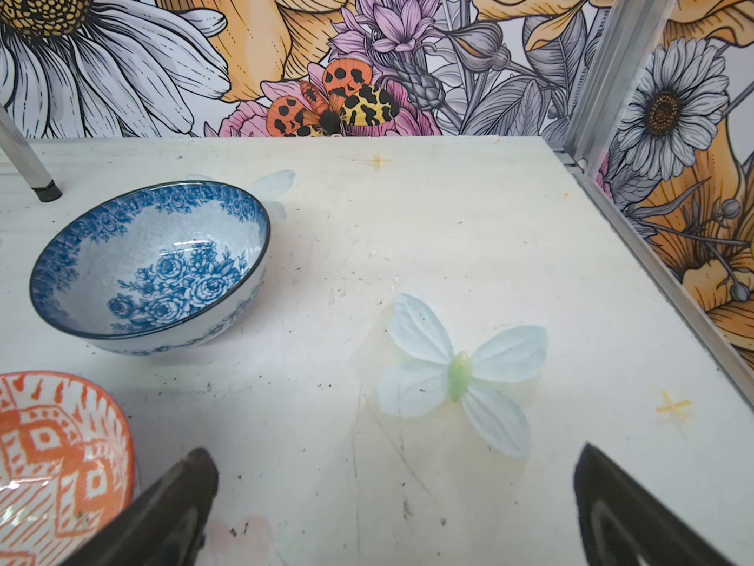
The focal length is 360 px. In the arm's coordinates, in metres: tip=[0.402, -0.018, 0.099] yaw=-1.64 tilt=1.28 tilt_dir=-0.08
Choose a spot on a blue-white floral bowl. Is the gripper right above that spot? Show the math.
Blue-white floral bowl: pixel (149, 274)
Spot straight below the gripper: (383, 550)
Offset right in the image ≈ -0.156 m
Offset up in the image ≈ 0.138 m
Image right, in the arm's axes = (cos(yaw), sin(yaw)) = (cos(-1.64), sin(-1.64)) = (-0.069, -0.998)
Image up, in the arm's axes = (-sin(yaw), cos(yaw)) = (0.998, -0.069)
Move = offset right × image right + offset up × image up = -0.156 × (-0.069, -0.998) + 0.138 × (0.998, -0.069) = (0.148, 0.146) m
New position = tip + move = (0.402, -0.018) + (0.148, 0.146) = (0.550, 0.128) m
Length of the move = √(0.148² + 0.146²) = 0.208 m
Lined up (within 0.02 m)? 0.208 ≥ 0.02, so no
